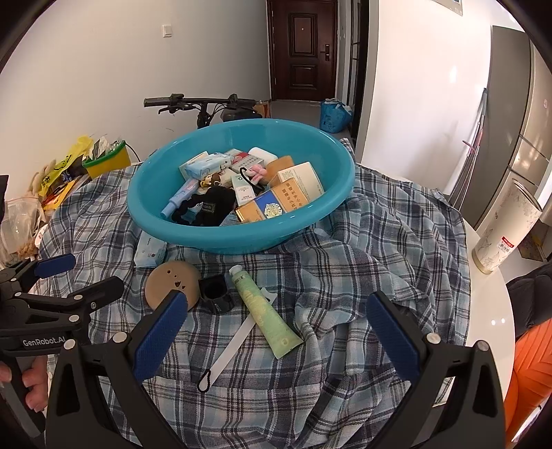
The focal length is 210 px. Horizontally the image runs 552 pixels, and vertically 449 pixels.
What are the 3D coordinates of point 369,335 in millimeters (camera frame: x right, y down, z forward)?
(109, 120, 206)

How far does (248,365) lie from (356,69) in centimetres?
283.3

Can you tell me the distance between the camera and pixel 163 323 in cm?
7.8

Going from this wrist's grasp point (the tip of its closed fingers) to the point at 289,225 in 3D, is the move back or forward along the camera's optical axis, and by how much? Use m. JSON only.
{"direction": "forward", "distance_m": 0.069}

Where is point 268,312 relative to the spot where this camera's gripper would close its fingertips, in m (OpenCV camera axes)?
(-0.009, 0.052, 0.090)

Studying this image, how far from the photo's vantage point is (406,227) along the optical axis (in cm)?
29.4

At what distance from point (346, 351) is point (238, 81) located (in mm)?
2638

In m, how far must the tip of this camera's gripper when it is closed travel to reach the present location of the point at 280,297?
0.127

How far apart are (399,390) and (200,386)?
21.5cm

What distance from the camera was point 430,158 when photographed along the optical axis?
4.221 ft

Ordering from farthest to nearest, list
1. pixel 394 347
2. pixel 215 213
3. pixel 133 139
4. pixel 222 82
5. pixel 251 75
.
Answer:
pixel 251 75 → pixel 222 82 → pixel 133 139 → pixel 215 213 → pixel 394 347

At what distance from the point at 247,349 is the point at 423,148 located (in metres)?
1.751

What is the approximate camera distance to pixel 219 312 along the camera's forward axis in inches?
9.04

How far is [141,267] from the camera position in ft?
0.902

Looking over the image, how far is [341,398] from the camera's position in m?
0.148

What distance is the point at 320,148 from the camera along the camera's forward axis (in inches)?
13.72

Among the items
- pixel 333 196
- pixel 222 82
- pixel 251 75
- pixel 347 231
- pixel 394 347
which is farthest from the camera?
pixel 251 75

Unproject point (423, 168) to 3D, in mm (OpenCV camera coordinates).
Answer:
(1219, -515, 1371)

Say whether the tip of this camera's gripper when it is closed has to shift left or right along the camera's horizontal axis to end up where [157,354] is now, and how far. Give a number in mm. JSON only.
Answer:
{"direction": "left", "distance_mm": 51}

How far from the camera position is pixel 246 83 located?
2.208 m

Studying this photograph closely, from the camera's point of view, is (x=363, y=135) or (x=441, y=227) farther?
(x=363, y=135)

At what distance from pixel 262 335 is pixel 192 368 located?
91mm

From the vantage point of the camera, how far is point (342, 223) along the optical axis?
29.0cm

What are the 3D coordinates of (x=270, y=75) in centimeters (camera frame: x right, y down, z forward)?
(-8.3, -290.2, 318.4)

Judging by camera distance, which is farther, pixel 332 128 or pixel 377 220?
pixel 332 128

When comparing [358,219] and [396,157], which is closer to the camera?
[358,219]

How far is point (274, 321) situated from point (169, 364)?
0.134 meters
